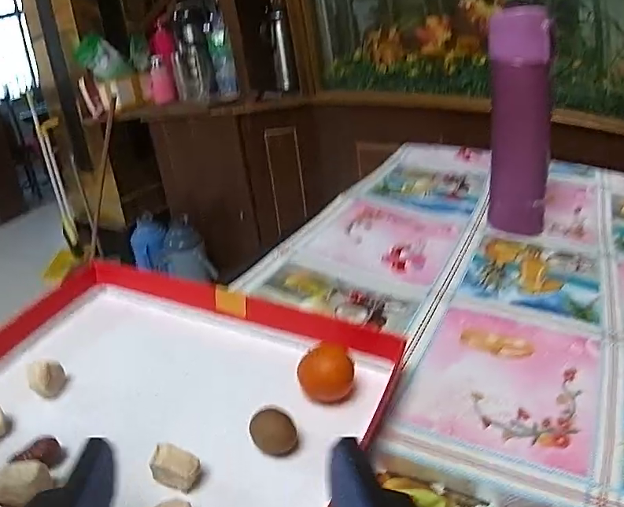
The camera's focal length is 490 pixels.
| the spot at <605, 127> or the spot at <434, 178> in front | the spot at <434, 178> |
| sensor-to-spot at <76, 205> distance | 225cm |
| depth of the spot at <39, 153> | 368cm |
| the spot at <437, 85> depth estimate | 135cm |
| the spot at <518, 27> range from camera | 38cm |
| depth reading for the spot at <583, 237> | 47cm |
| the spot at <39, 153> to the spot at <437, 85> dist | 358cm |
